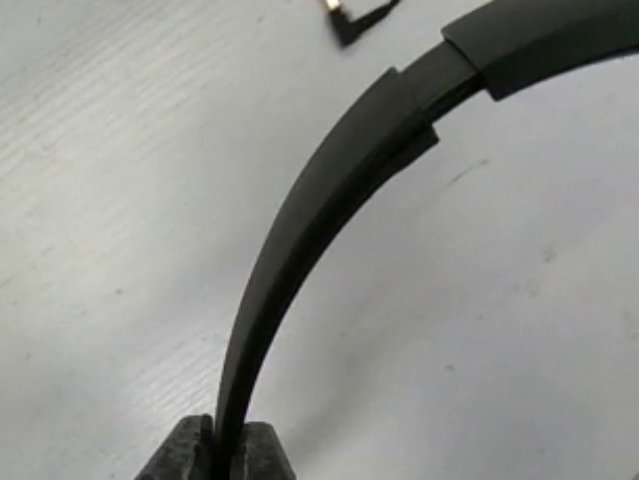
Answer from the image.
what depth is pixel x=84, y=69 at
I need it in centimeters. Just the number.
28.4

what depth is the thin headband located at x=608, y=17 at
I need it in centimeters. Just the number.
10.3

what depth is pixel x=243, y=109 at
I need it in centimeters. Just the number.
30.5

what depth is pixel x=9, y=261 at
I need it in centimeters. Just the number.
27.1

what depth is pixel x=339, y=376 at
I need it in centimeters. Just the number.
31.2

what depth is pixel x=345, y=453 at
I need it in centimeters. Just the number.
31.2

